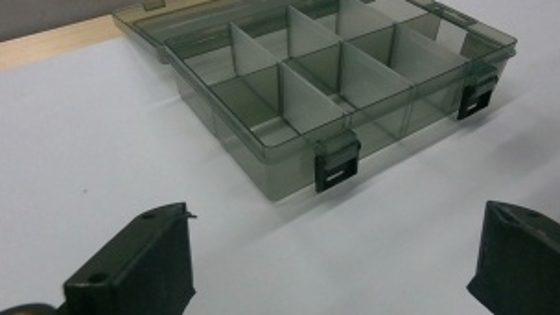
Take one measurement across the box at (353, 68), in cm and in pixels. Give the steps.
Real size ≈ 21.7 cm
Edge pixels: (191, 107), (503, 33)
Apparent size = √((503 - 191)² + (107 - 33)²) = 321 px
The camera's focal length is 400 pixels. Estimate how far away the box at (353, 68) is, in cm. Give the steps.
Depth = focal length · real size / apparent size = 400 · 21.7 / 321 = 27.0 cm
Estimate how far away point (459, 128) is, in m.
0.271
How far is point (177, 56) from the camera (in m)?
0.248
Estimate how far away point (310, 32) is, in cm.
28.3
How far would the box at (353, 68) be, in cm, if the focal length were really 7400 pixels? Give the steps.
Depth = focal length · real size / apparent size = 7400 · 21.7 / 321 = 500.2 cm
